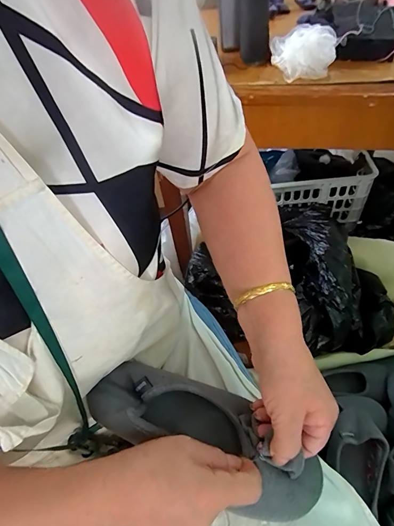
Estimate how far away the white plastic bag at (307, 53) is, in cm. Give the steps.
Edges: (269, 45), (337, 45)
True size parallel to the image plane ≈ 10.7 cm
Apparent size = 337 - 269 = 68 px
Focal length ≈ 340 px
Distance from the camera = focal length * true size / apparent size = 340 * 10.7 / 68 = 53.5 cm
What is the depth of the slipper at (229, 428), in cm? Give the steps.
Edges: (111, 371), (314, 505)
True size parallel to the image plane ≈ 23.3 cm
Apparent size = sqrt((314 - 111)^2 + (505 - 371)^2) = 243 px
Distance from the camera = focal length * true size / apparent size = 340 * 23.3 / 243 = 32.6 cm
